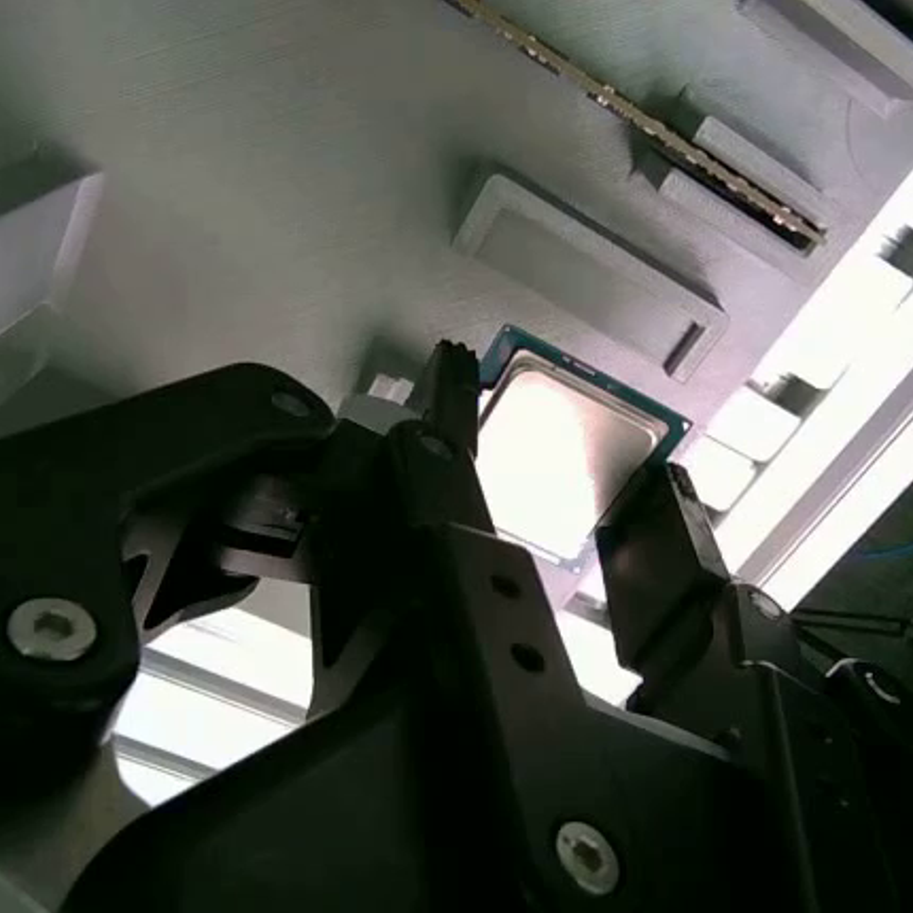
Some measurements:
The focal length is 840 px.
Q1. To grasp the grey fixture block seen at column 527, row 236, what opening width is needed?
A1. ~1.8 cm

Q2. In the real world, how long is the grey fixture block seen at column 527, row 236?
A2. ~5.8 cm

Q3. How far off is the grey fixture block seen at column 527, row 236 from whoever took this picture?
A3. ~16.5 cm

